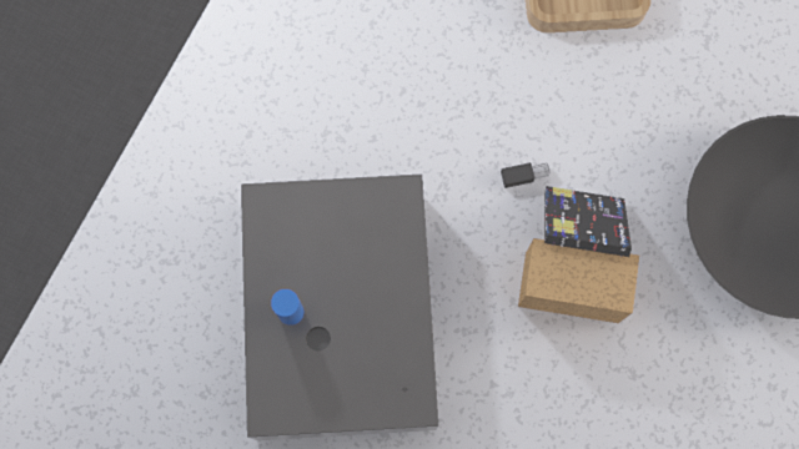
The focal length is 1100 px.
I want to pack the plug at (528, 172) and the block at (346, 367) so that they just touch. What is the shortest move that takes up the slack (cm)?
7.5
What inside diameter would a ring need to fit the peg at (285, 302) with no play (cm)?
2.1
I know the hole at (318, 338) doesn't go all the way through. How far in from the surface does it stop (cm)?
0.9
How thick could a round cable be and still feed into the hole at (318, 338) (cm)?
2.0
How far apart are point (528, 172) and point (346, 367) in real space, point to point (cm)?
24.5
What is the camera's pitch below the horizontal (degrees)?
77
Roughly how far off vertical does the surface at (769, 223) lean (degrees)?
90
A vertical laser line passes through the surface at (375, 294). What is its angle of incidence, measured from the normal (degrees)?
0
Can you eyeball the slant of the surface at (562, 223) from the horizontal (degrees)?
47
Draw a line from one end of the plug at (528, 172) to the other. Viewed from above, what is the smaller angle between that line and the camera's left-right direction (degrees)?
12
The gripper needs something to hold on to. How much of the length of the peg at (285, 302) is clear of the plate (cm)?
4.8
